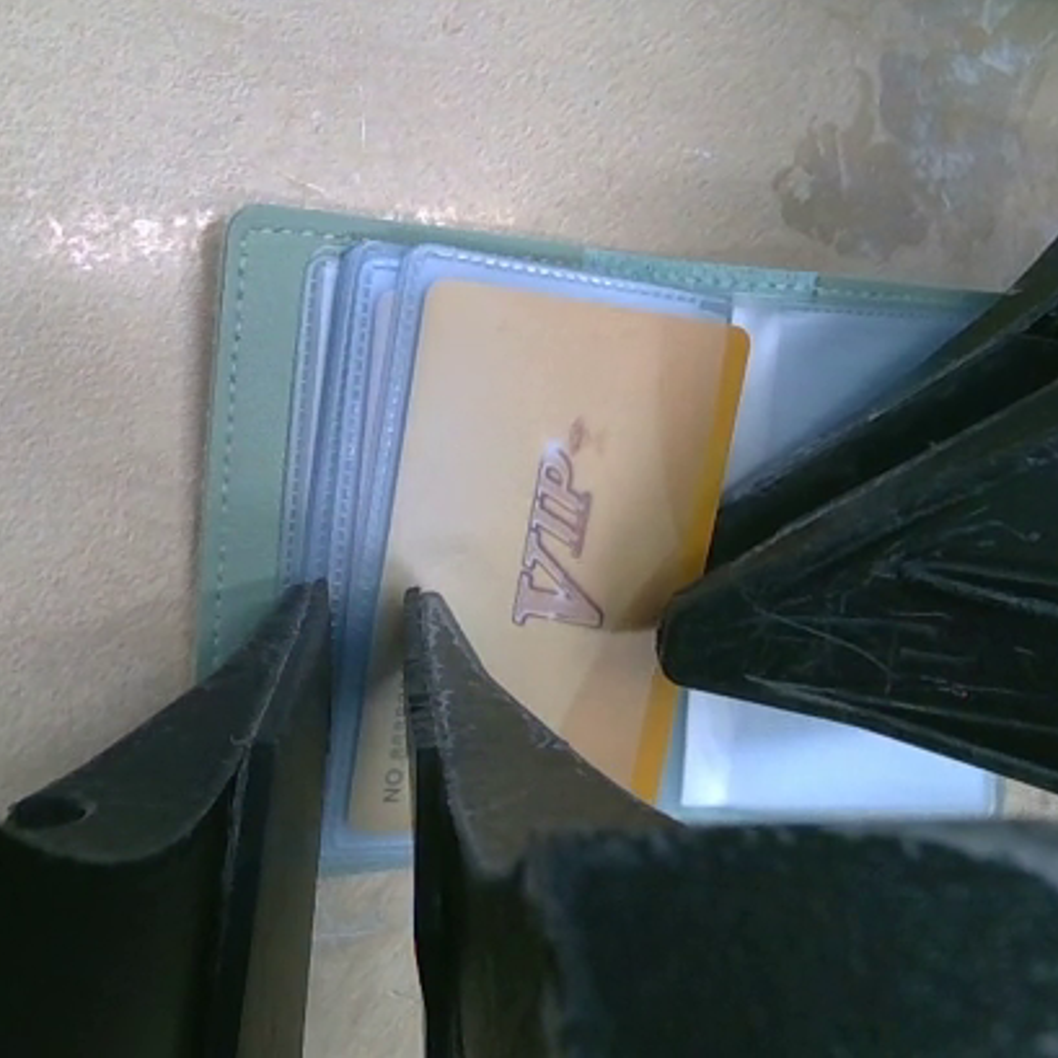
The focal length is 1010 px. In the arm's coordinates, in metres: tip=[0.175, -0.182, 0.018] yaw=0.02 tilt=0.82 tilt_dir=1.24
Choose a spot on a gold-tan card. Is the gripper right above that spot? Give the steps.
Gold-tan card: at (567, 430)
Where the gripper would land: (355, 605)
Gap right in the picture ≈ 0.032 m
Gap up in the picture ≈ 0.026 m
Picture right, in the arm's axes = (cos(yaw), sin(yaw)) = (cos(0.02), sin(0.02)) = (1.000, 0.020)
Picture up, in the arm's axes = (-sin(yaw), cos(yaw)) = (-0.020, 1.000)
Move = gap right × picture right + gap up × picture up = 0.032 × (1.000, 0.020) + 0.026 × (-0.020, 1.000) = (0.031, 0.027) m
Target = tip + move = (0.175, -0.182) + (0.031, 0.027) = (0.206, -0.155) m
Distance to move = √(0.031² + 0.027²) = 0.041 m
Lined up (within 0.02 m)? 0.041 ≥ 0.02, so no
